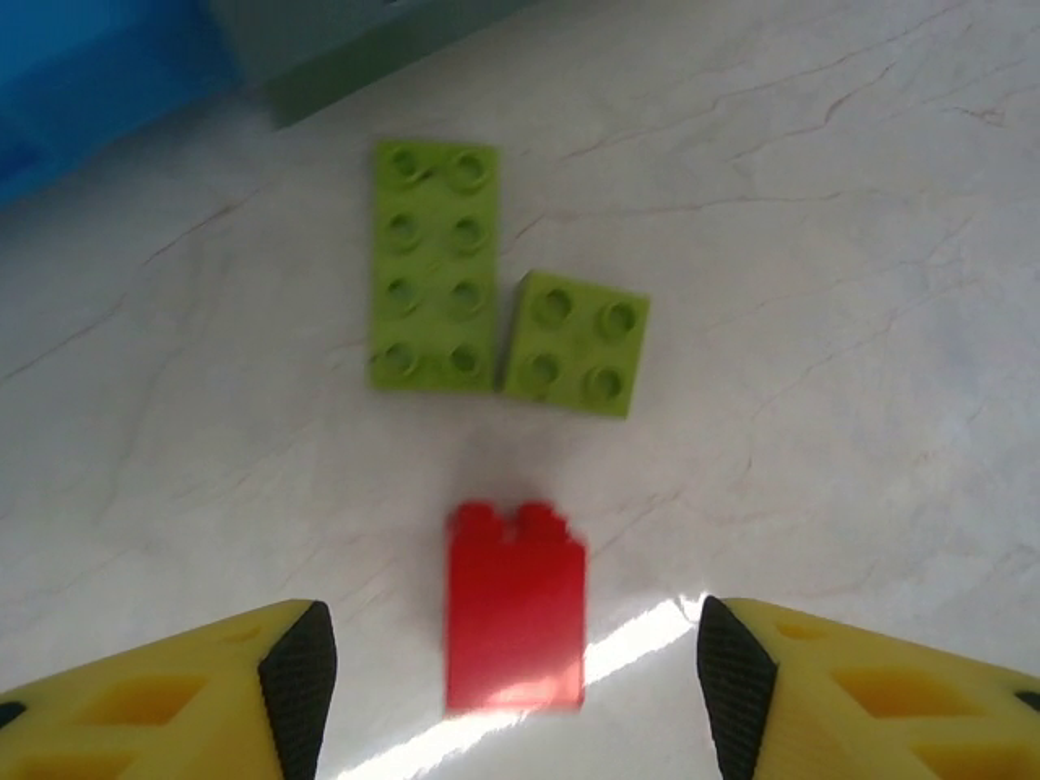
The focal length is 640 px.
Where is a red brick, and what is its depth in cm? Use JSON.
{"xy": [514, 610], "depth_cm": 14.3}
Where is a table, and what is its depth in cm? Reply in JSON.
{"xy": [845, 244], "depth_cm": 18.6}
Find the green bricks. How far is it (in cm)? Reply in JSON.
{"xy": [437, 265], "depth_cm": 16.1}
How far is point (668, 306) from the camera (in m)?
0.180
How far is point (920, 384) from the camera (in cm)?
19.0
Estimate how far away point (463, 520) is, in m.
0.155
